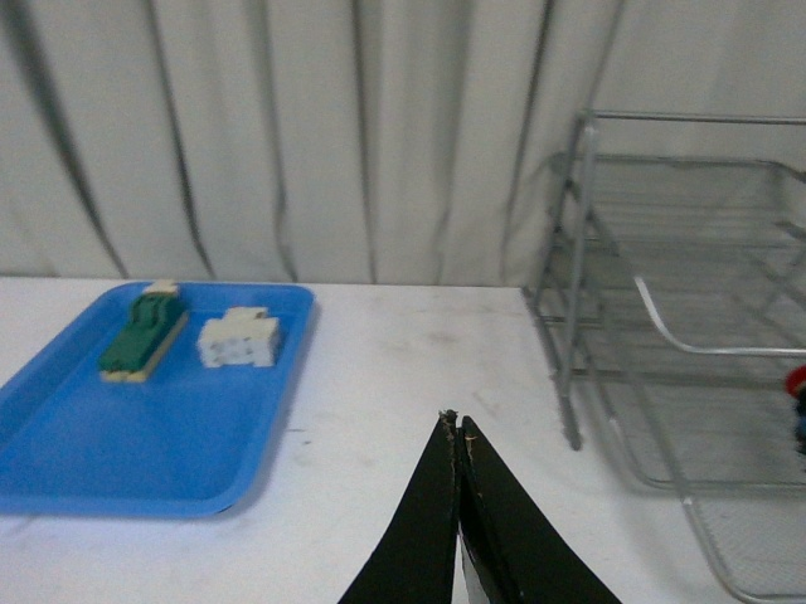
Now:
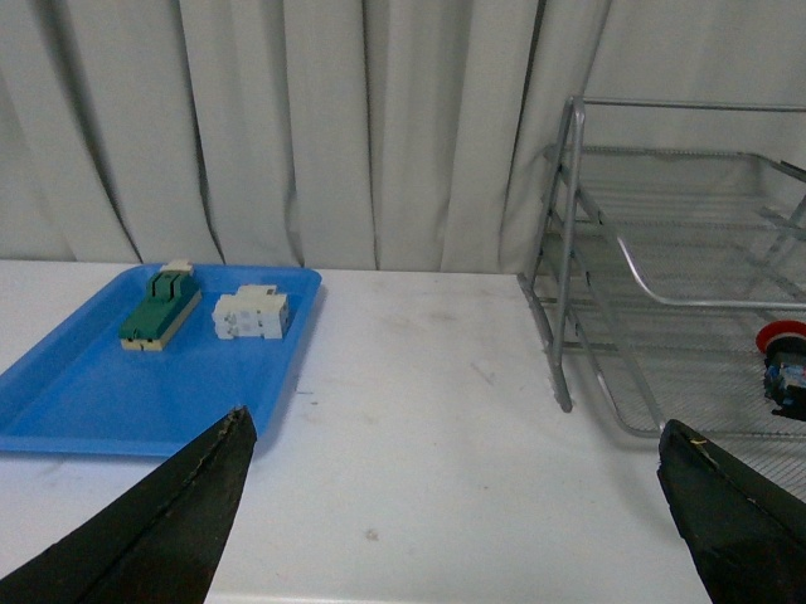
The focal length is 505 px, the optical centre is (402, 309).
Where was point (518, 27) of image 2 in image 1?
[523, 29]
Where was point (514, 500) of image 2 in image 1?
hidden
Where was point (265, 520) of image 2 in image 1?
[252, 586]
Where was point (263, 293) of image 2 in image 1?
[252, 317]
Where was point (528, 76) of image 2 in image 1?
[533, 81]
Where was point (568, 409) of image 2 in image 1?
[577, 446]
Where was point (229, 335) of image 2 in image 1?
[216, 363]
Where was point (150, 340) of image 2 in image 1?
[132, 371]
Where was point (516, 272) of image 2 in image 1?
[520, 285]
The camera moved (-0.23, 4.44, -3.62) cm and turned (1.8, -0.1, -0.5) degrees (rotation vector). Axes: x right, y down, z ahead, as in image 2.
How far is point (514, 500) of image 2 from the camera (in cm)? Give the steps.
Same point in image 1: hidden, so can't triangulate
Estimated depth ~ 40.2 cm
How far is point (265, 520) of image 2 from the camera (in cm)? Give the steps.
Same point in image 1: (252, 586)
Lens distortion: small
With the camera's turn undone = (252, 586) rotated by (-1.8, 0.1, 0.5) degrees = (248, 606)
Shift in y = 606 - 520 = 86 px
Pixels from centre = 606 - 309 = 297 px
Depth = (focal length * move down - pixels from centre * move ahead) / shift = (505 * 4.44 - 297 * (-3.62)) / 86 = (2242.2 - (-1075.14)) / 86 = 3317.34 / 86 = 38.6 cm
